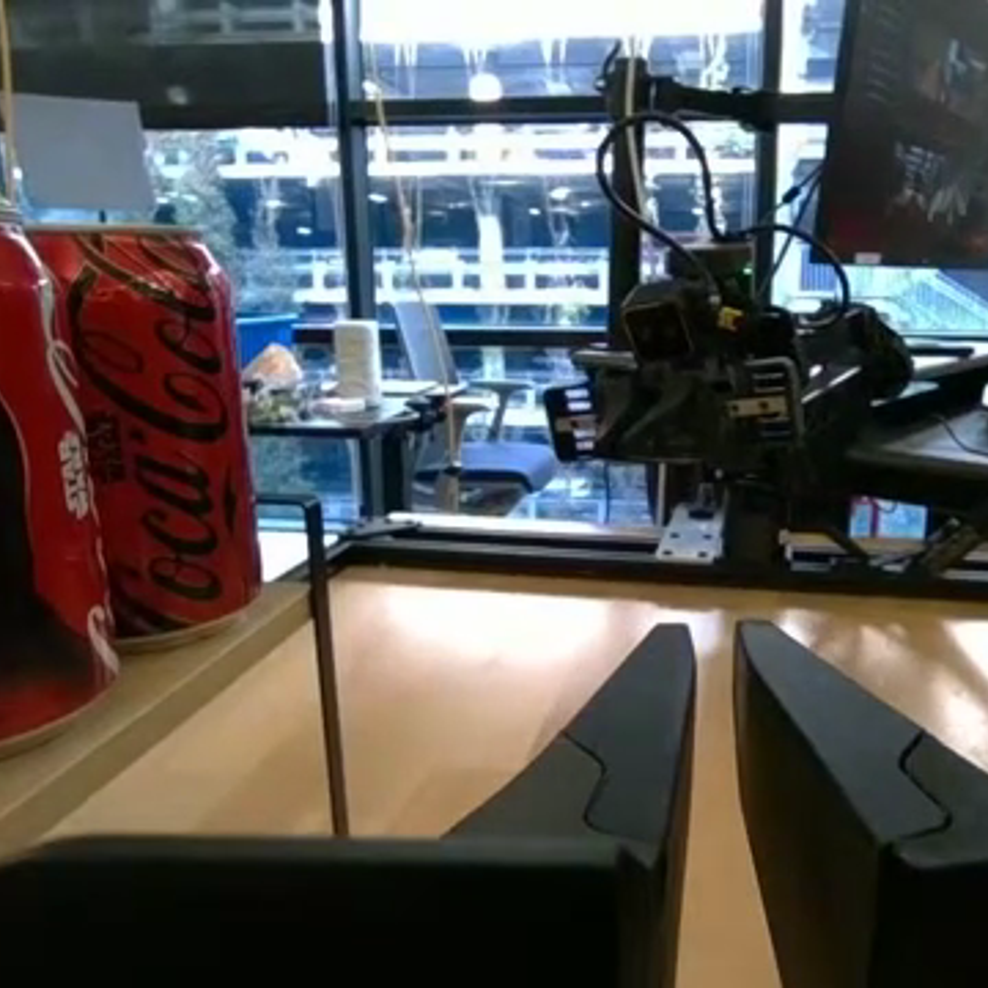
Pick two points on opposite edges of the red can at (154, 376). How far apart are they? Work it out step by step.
True size: about 11.8 cm
Endpoints: (122, 226), (210, 631)
Apparent size = sqrt((210 - 122)^2 + (631 - 226)^2) = 414 px
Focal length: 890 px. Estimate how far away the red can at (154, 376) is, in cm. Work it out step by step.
Distance = focal length * true size / apparent size = 890 * 11.8 / 414 = 25.4 cm
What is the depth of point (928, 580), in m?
0.735
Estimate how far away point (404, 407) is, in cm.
237.2
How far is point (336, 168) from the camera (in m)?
3.347
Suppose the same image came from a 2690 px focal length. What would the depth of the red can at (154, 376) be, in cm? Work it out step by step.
Distance = focal length * true size / apparent size = 2690 * 11.8 / 414 = 76.7 cm
